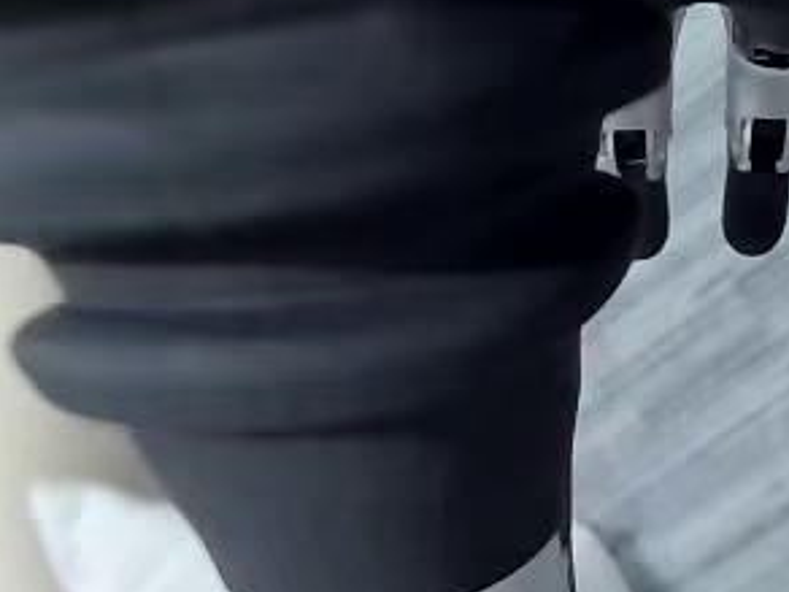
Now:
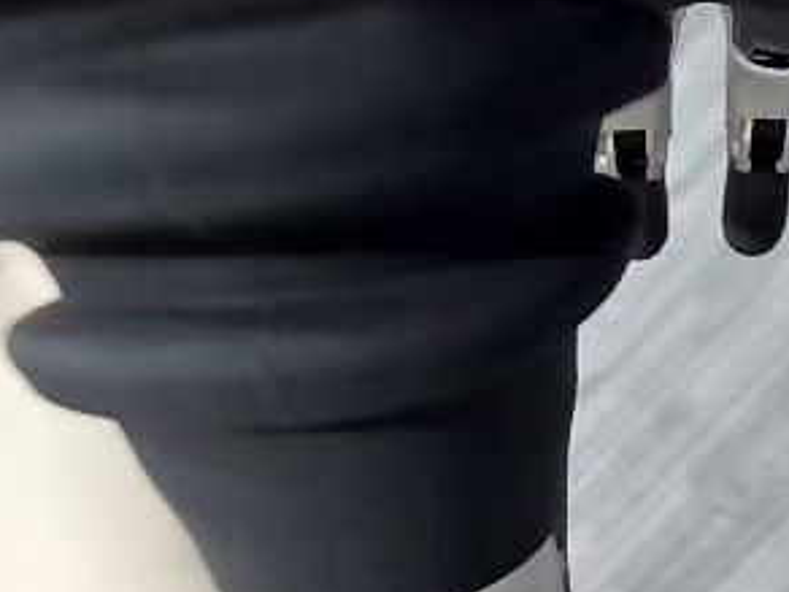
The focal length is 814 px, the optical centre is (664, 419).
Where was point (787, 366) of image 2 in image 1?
hidden
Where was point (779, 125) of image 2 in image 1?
on the gripper
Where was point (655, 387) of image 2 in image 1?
hidden
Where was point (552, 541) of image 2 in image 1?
on the gripper
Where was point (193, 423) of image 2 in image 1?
on the gripper
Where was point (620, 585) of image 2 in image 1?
hidden
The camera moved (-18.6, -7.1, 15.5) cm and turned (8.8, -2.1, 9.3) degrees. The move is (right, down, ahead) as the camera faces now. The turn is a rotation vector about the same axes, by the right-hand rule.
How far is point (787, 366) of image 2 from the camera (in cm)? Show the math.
Same point in image 1: hidden, so can't triangulate
Depth ~ 71.5 cm
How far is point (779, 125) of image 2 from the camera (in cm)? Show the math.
Same point in image 1: it moves with the camera, so can't triangulate
Depth ~ 15.8 cm
